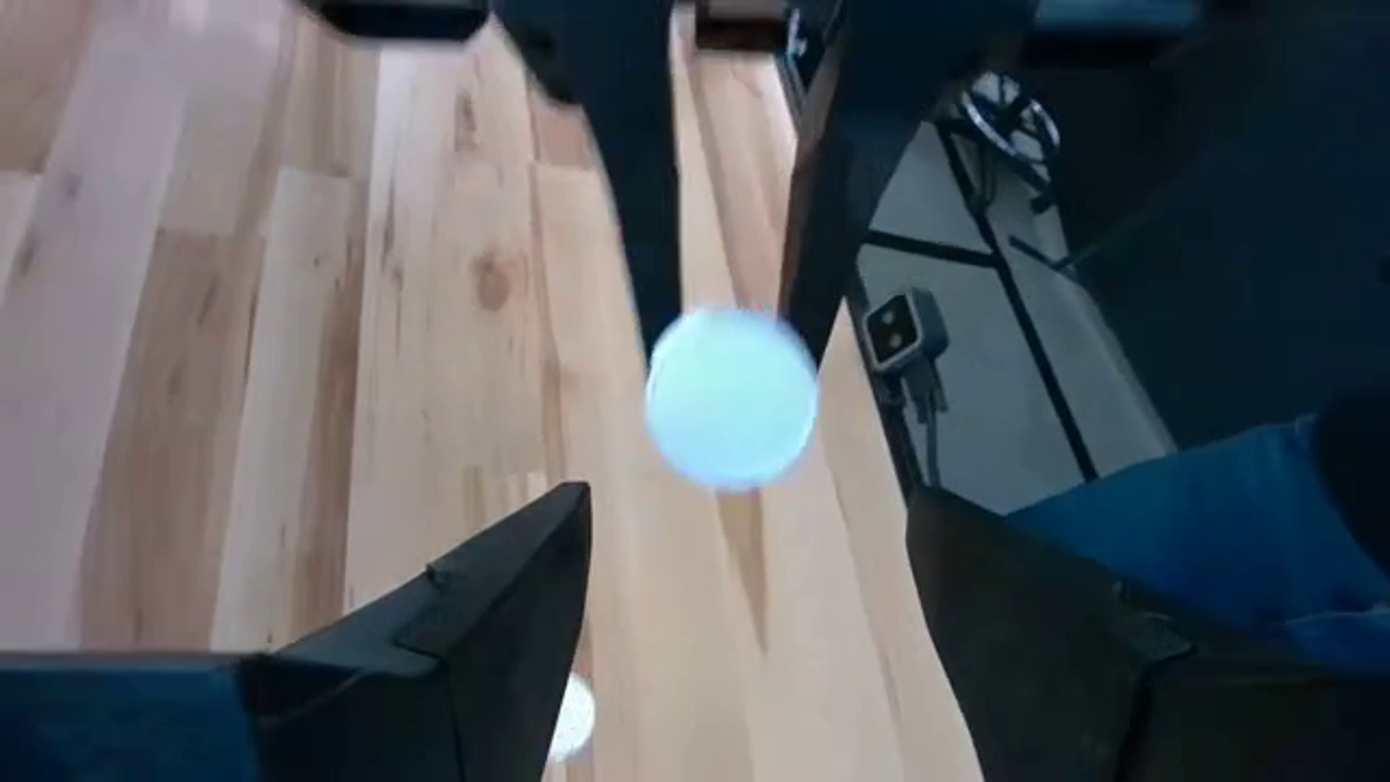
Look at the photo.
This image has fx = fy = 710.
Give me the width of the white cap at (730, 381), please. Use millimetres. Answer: about 26mm
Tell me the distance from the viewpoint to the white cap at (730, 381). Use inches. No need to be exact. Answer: about 4in
